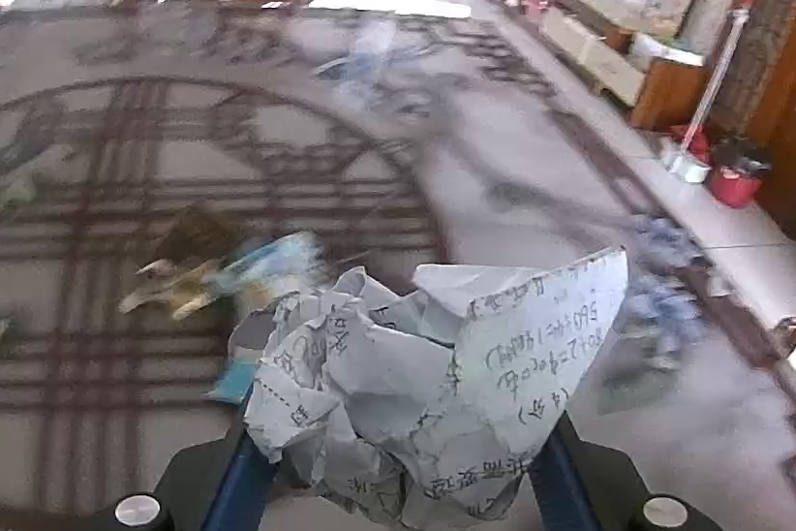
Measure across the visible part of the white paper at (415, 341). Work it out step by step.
Real span ≈ 4.8 cm
Endpoints: (326, 290), (555, 422)
Span in pixels = √((555 - 326)² + (422 - 290)²) = 264 px
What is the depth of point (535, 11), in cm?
325.9
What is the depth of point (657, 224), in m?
0.474
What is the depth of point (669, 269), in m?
0.426
